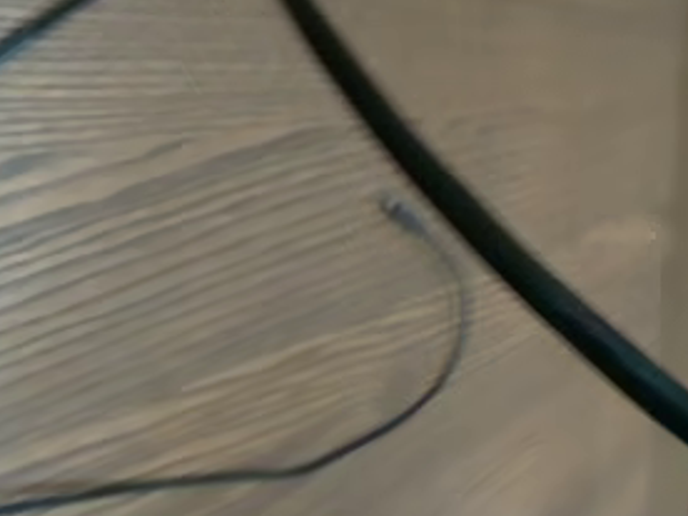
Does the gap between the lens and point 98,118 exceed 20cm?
yes
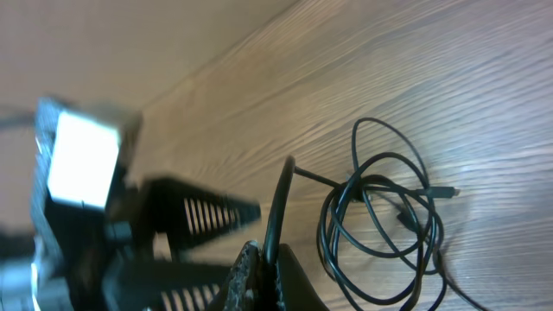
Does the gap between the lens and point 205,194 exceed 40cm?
no
